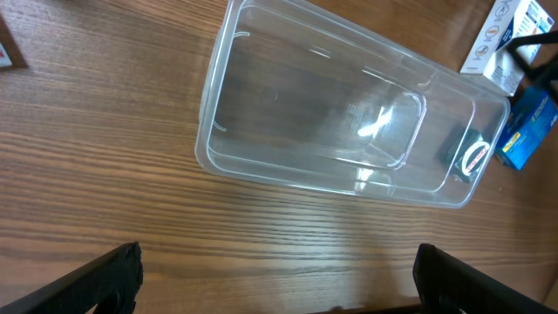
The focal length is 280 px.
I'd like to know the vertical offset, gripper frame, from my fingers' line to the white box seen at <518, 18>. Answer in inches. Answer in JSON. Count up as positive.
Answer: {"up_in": 2.9}
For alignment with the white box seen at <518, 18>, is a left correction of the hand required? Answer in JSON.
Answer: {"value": false}
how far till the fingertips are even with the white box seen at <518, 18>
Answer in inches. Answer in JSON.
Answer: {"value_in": 12.6}
